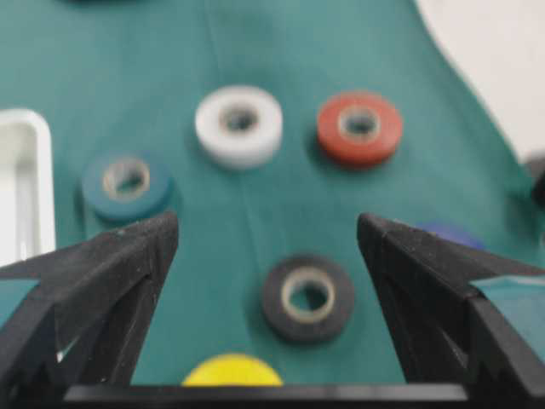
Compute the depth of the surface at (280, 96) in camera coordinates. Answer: Around 520 mm
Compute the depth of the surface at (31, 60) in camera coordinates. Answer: Around 548 mm
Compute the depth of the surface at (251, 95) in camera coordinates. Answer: Around 494 mm
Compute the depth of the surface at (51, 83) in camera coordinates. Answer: Around 530 mm
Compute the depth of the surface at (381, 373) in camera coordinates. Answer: Around 375 mm
